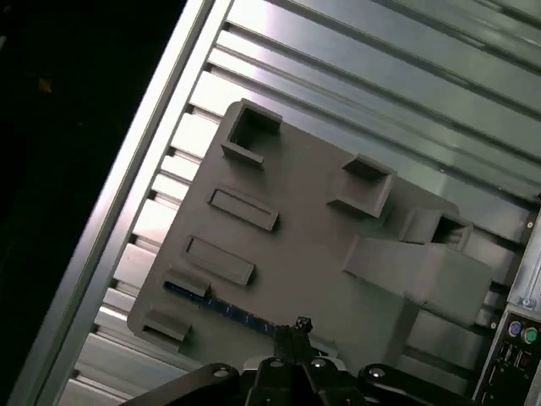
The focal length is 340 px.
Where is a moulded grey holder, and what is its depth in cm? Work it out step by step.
Position in the image: (252, 255)
Endpoints: (179, 210), (399, 316)
Size in pixels = √((399 - 179)² + (316 - 210)²) = 244 px
Physical size ≈ 20.2 cm
Depth = focal length × physical size / size in pixels = 340 × 20.2 / 244 = 28.1 cm
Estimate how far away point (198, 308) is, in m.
0.270
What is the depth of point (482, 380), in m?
0.271
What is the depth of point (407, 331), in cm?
27.9
